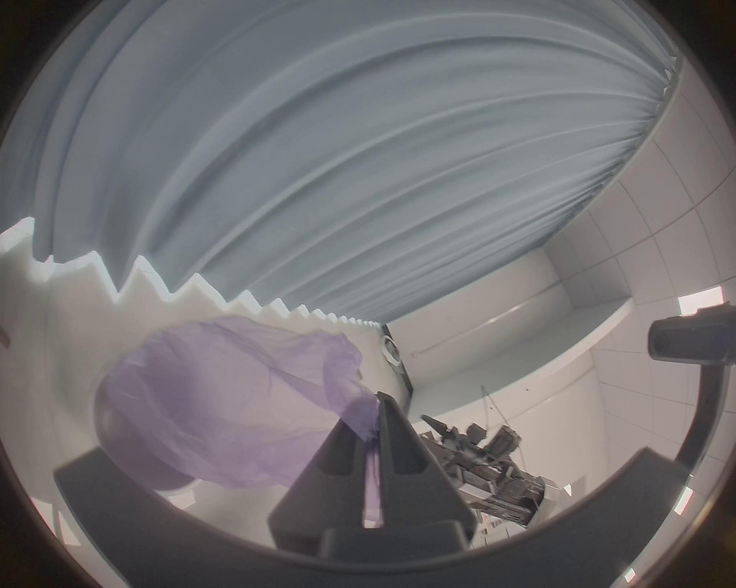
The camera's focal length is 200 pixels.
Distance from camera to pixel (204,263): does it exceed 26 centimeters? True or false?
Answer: true
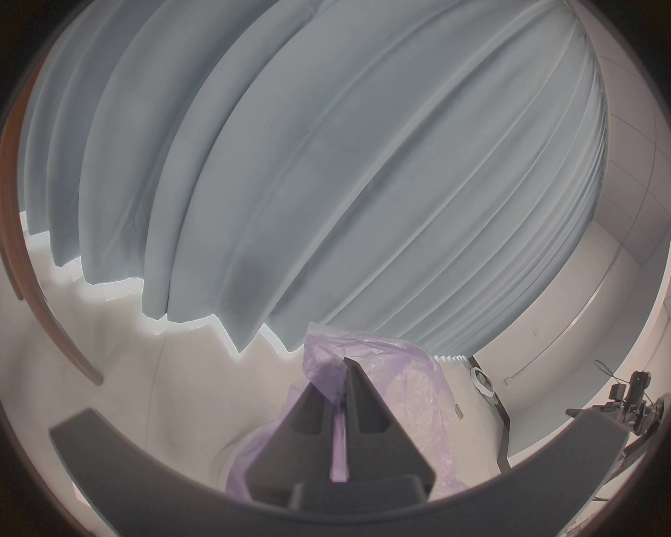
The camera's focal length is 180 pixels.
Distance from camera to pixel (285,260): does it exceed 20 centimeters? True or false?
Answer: true
